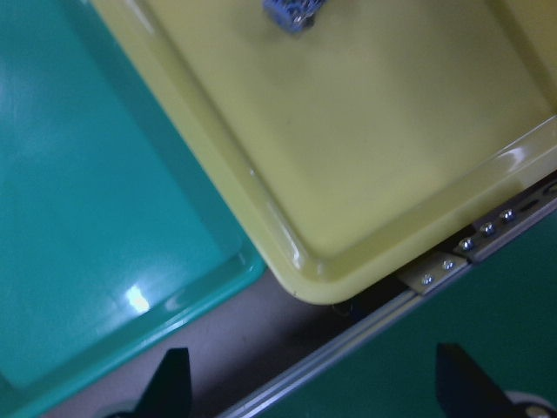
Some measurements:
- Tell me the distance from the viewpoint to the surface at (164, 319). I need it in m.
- approx. 0.282 m
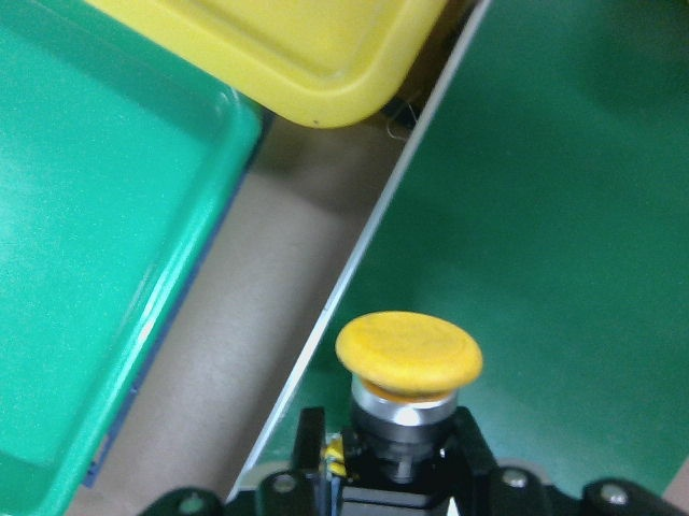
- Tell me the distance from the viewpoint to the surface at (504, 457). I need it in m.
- approx. 0.195 m
